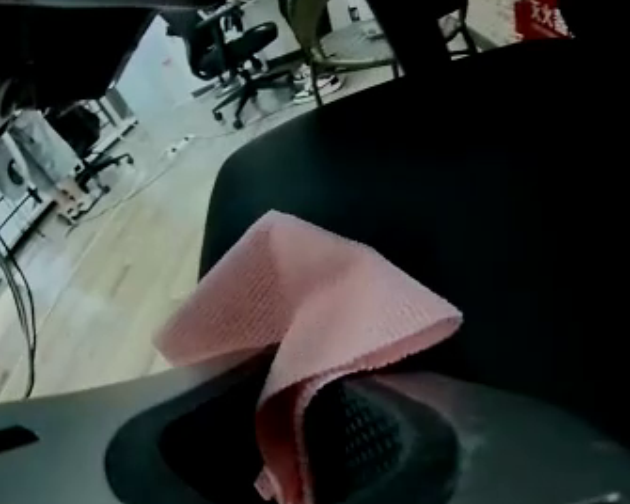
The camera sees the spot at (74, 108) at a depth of 146 cm.
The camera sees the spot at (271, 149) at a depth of 22 cm.
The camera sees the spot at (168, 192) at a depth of 140 cm.
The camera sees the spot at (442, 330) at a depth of 9 cm.
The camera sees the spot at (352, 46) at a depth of 65 cm.
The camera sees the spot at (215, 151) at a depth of 152 cm.
